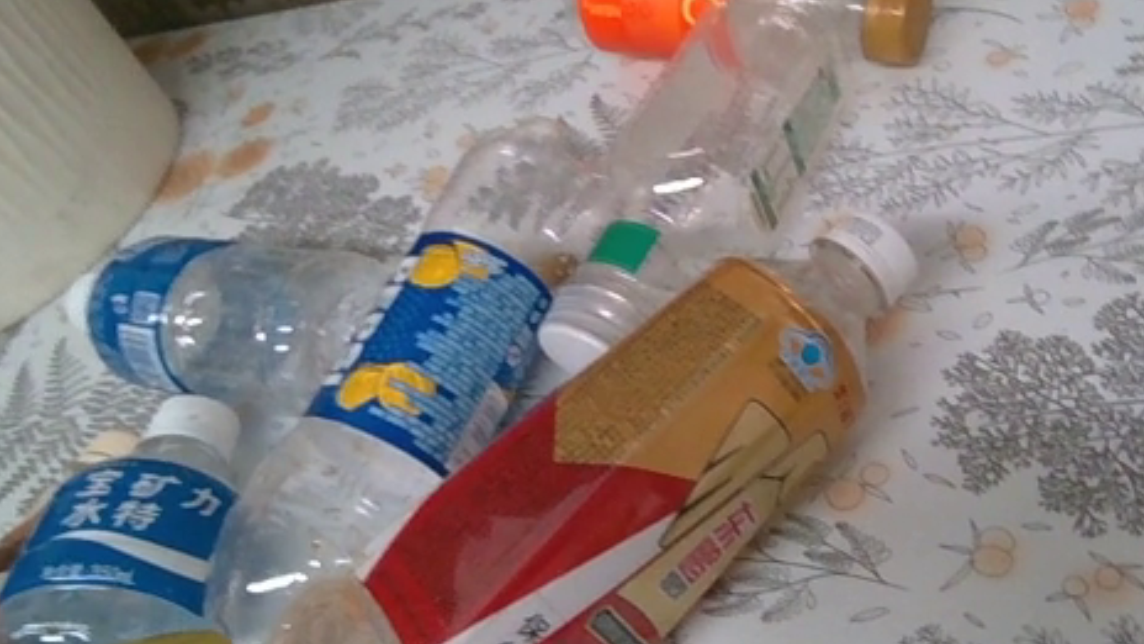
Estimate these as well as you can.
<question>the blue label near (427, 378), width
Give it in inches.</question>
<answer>Best guess: 2.1 in.</answer>
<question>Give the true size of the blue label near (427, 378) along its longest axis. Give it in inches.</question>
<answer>My estimate is 2.9 in.</answer>
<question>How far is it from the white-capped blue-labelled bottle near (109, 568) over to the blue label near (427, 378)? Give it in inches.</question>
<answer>roughly 4.3 in</answer>
